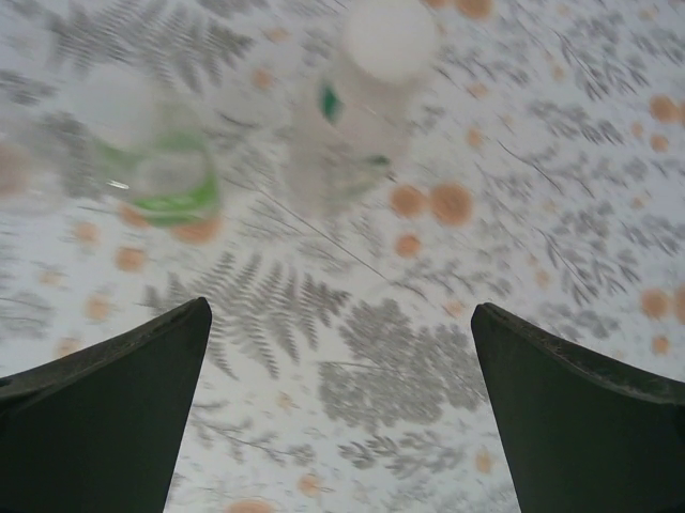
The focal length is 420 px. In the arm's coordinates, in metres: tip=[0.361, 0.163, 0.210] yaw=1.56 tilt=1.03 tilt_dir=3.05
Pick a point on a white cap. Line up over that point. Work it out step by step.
White cap: pixel (387, 36)
Spot straight below the gripper: (308, 314)
Error right in the picture ≈ 0.015 m
Error up in the picture ≈ 0.098 m
Picture right, in the arm's axes = (cos(yaw), sin(yaw)) = (cos(1.56), sin(1.56)) = (0.011, 1.000)
Picture up, in the arm's axes = (-sin(yaw), cos(yaw)) = (-1.000, 0.011)
Move = error right × picture right + error up × picture up = 0.015 × (0.011, 1.000) + 0.098 × (-1.000, 0.011) = (-0.098, 0.016) m
Goal = tip + move = (0.361, 0.163) + (-0.098, 0.016) = (0.263, 0.179) m
Length of the move = √((-0.098)² + 0.016²) = 0.099 m
Lined up to begin with (within 0.02 m)? 0.099 ≥ 0.02, so no
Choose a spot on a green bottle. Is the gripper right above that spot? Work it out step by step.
Green bottle: pixel (164, 172)
Spot straight below the gripper: (308, 314)
Error right in the picture ≈ -0.088 m
Error up in the picture ≈ 0.075 m
Picture right, in the arm's axes = (cos(yaw), sin(yaw)) = (cos(1.56), sin(1.56)) = (0.011, 1.000)
Picture up, in the arm's axes = (-sin(yaw), cos(yaw)) = (-1.000, 0.011)
Move = error right × picture right + error up × picture up = -0.088 × (0.011, 1.000) + 0.075 × (-1.000, 0.011) = (-0.076, -0.087) m
Goal = tip + move = (0.361, 0.163) + (-0.076, -0.087) = (0.285, 0.076) m
Length of the move = √((-0.076)² + (-0.087)²) = 0.116 m
Lined up (within 0.02 m)? 0.116 ≥ 0.02, so no
